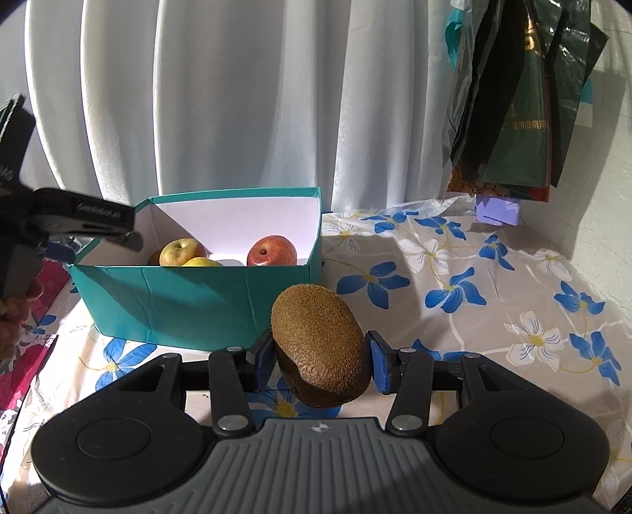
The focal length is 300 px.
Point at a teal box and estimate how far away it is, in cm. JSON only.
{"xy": [183, 307], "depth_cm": 25.9}
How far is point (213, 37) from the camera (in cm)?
36.4
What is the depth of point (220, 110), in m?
0.447
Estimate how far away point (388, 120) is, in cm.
49.6
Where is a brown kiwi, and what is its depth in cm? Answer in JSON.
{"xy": [323, 358], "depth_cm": 11.1}
